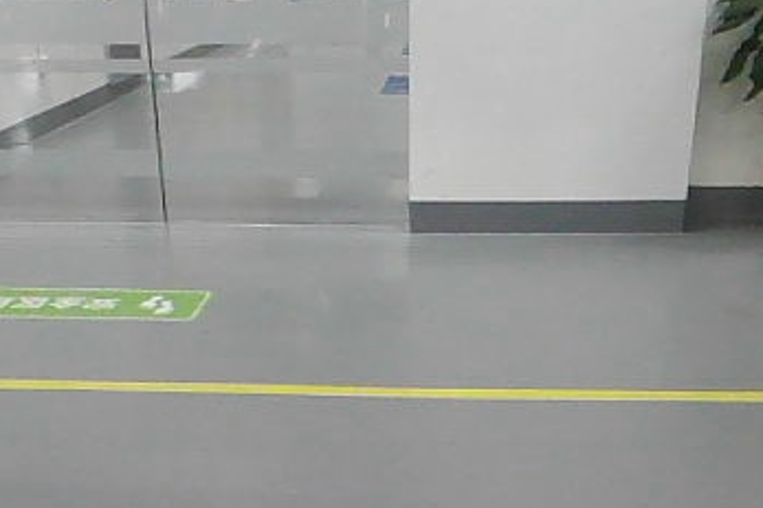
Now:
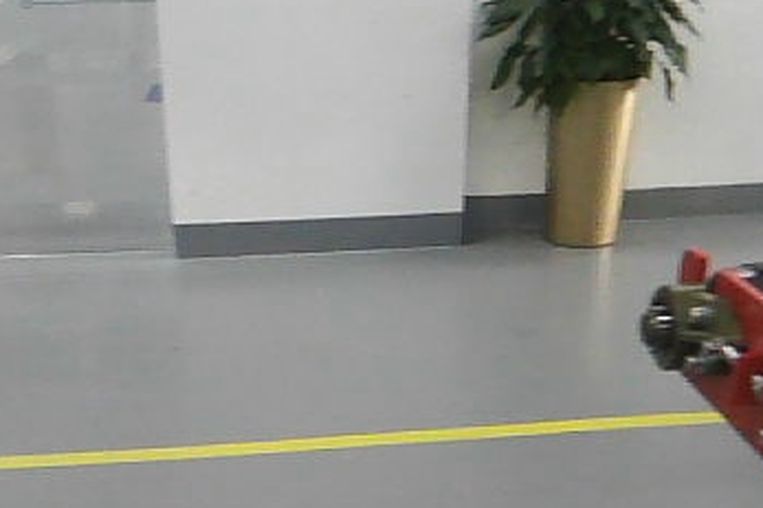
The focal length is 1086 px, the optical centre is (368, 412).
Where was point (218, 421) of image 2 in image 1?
[439, 369]
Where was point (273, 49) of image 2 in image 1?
[514, 42]
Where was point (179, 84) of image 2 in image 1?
[422, 73]
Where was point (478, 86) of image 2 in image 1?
[709, 80]
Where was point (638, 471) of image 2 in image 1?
out of view
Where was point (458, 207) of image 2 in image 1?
[682, 196]
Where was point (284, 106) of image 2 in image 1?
[520, 95]
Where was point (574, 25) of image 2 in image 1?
out of view
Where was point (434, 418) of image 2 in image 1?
[638, 380]
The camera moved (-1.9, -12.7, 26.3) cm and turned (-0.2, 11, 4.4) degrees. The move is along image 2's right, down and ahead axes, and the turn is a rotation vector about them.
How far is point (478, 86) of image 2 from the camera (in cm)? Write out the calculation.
Same point in image 1: (709, 80)
Lens distortion: small
Corrected for the turn = (709, 80) rotated by (0.2, -11, -4.4) degrees = (466, 72)
Disparity in y = 72 − 86 = -14 px
Pixels from centre = 72 − 412 = -340 px
Depth = (focal length × move down − pixels from centre × move ahead) / disparity = (1086 × (-12.7) − (-340) × 26.3) / (-14) = (-13792.2 − (-8942)) / (-14) = -4850.2 / (-14) = 346.4 cm
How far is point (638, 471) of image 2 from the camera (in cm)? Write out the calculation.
Same point in image 1: out of view, so can't triangulate
Depth by eye ≈ 209.6 cm
